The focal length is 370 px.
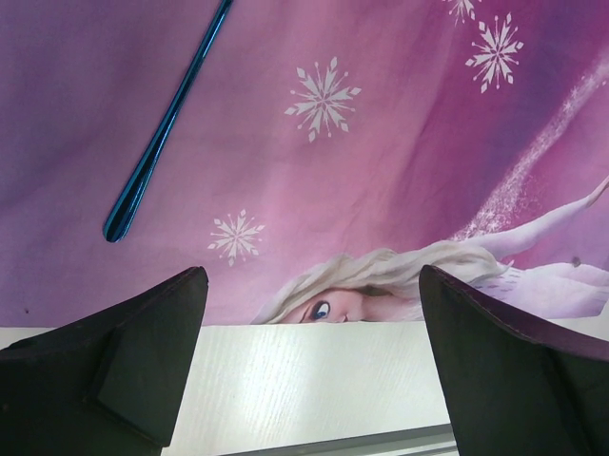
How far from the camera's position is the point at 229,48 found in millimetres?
180

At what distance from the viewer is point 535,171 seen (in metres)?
0.279

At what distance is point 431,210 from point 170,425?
21.1cm

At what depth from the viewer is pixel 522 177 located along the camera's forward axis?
27.8cm

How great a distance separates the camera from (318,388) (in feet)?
1.023

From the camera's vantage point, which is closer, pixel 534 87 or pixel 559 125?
pixel 534 87

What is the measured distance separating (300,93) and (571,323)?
1.257 feet

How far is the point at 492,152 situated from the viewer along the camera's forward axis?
10.11 inches

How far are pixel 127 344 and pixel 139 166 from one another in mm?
128

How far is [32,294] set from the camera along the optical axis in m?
0.202

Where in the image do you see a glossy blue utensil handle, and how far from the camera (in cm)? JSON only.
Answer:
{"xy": [163, 133], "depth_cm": 18.8}

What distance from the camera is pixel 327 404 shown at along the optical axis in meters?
0.326

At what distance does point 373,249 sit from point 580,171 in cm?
18.5

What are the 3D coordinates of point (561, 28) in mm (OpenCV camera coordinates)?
(159, -127, 232)

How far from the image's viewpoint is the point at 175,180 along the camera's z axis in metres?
0.200

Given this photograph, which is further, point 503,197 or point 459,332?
point 503,197

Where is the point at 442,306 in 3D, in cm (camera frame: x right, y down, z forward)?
(4.4, 2.6, 12.2)

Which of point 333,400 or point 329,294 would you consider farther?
point 333,400
